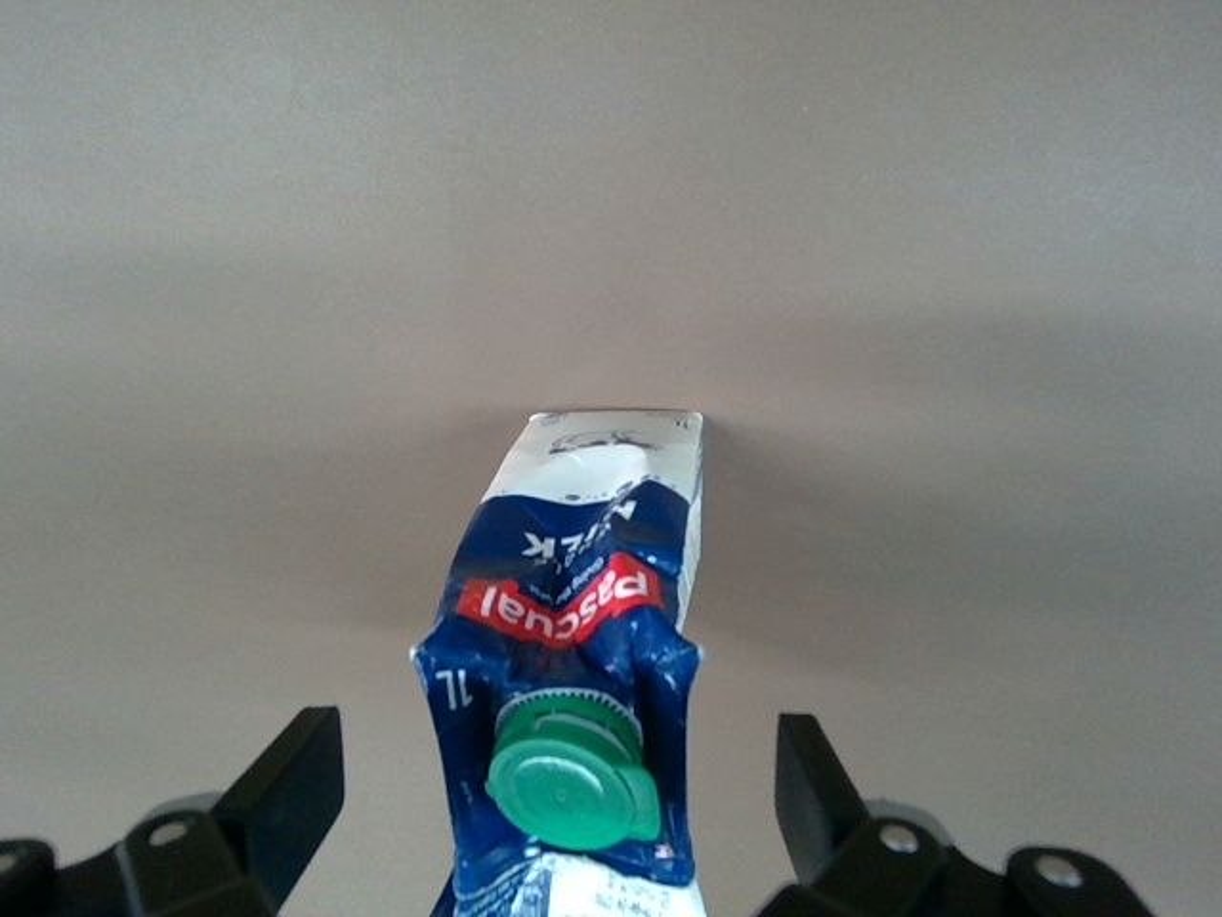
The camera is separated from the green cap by 14.0 centimeters.
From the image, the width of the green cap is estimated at 3.0 centimeters.
